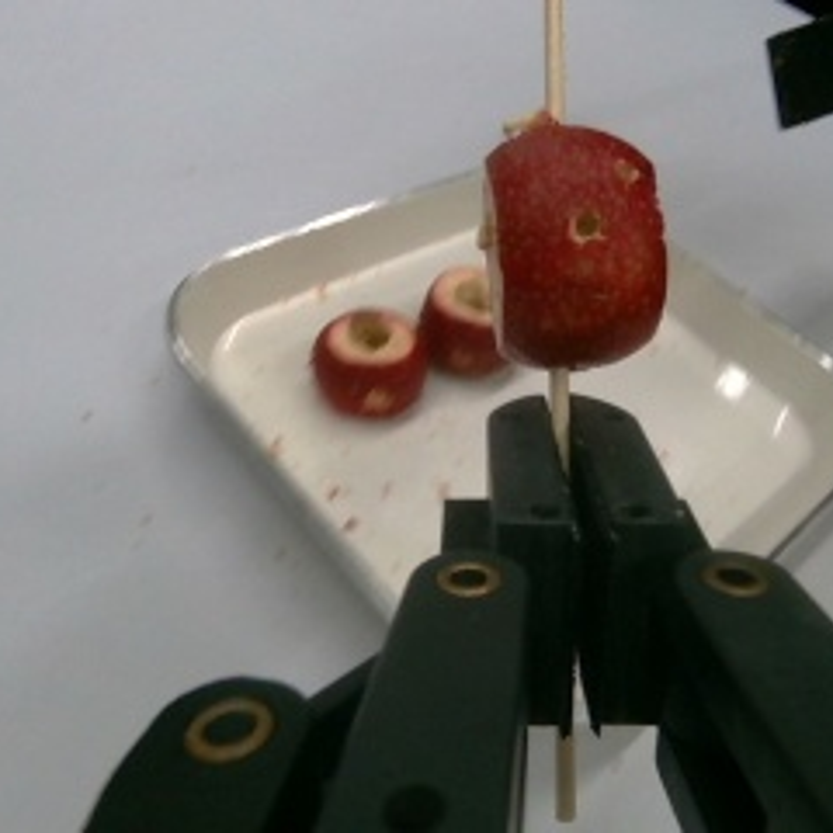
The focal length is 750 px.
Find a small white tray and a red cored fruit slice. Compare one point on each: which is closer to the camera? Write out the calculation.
Small white tray: pixel (747, 407), depth: about 22.4 cm
Red cored fruit slice: pixel (369, 362), depth: about 18.2 cm
Compare the depths: 18.2 < 22.4
Answer: red cored fruit slice
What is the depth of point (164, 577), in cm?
15.9
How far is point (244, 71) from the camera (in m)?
0.307
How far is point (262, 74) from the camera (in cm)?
30.8
